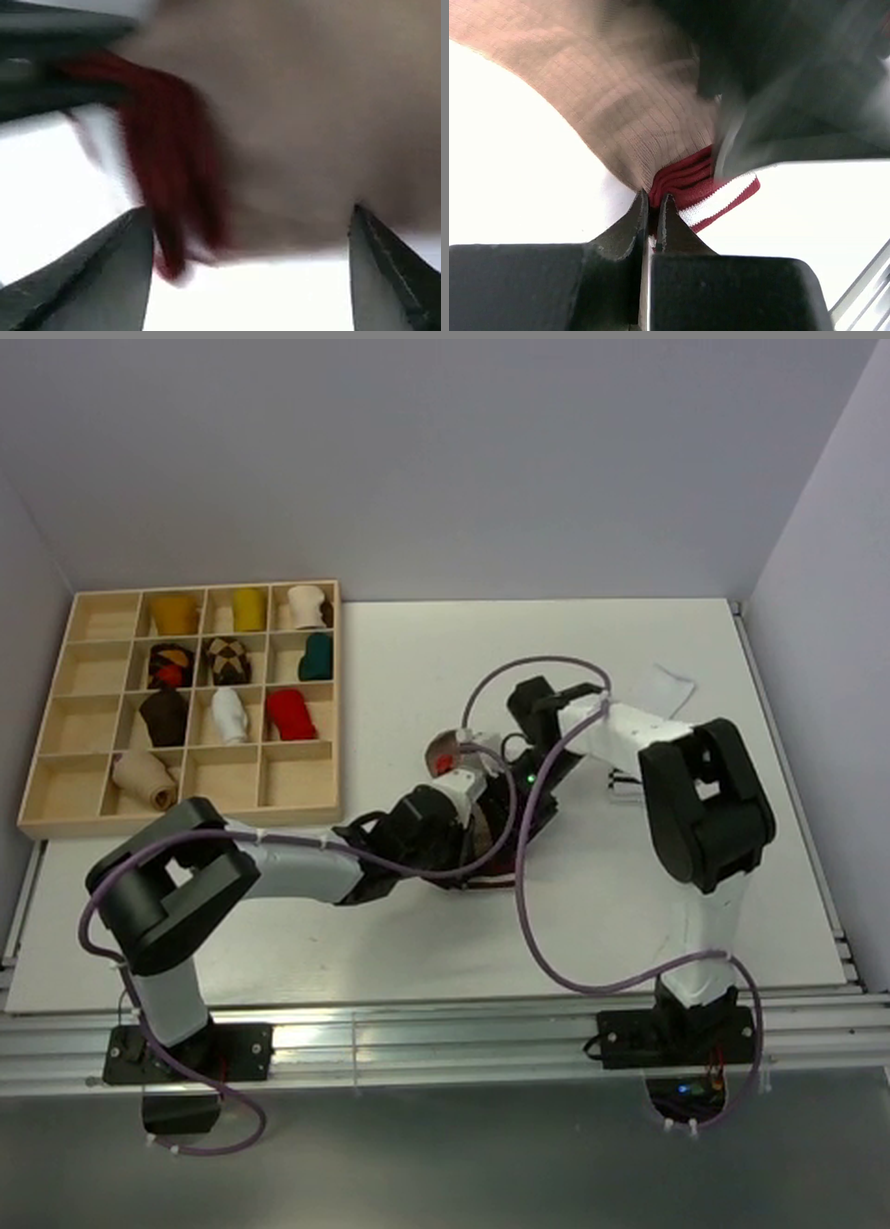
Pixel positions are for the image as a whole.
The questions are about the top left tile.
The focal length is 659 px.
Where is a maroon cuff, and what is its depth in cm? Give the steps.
Pixel: (168, 156)
Endpoints: (129, 169), (214, 130)
Span in the image = √((214 − 129)² + (169 − 130)²) = 94 px
Real span ≈ 2.4 cm
Depth = focal length × real span ÷ span in the image = 659 × 2.4 ÷ 94 = 16.8 cm
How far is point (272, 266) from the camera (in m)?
0.186
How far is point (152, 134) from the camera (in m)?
0.160
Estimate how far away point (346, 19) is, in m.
0.130
